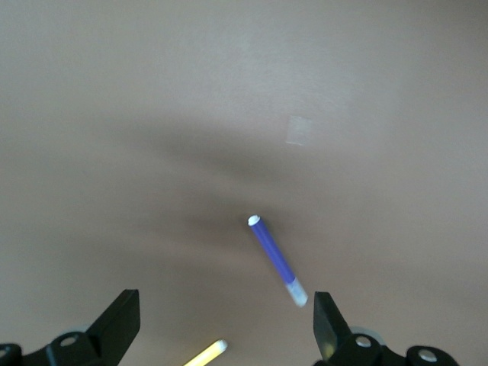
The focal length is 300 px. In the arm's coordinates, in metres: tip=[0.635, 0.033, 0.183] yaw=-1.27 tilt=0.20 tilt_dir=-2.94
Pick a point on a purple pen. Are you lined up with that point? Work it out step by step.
Purple pen: at (299, 295)
Where the gripper would land: (240, 195)
Offset right in the picture ≈ 0.073 m
Offset up in the picture ≈ -0.136 m
Picture right, in the arm's axes = (cos(yaw), sin(yaw)) = (cos(-1.27), sin(-1.27)) = (0.296, -0.955)
Picture up, in the arm's axes = (-sin(yaw), cos(yaw)) = (0.955, 0.296)
Move = offset right × picture right + offset up × picture up = 0.073 × (0.296, -0.955) + (-0.136) × (0.955, 0.296) = (-0.108, -0.110) m
New position = tip + move = (0.635, 0.033) + (-0.108, -0.110) = (0.527, -0.077) m
Length of the move = √((-0.108)² + (-0.110)²) = 0.154 m
Lined up (within 0.02 m)? 0.154 ≥ 0.02, so no
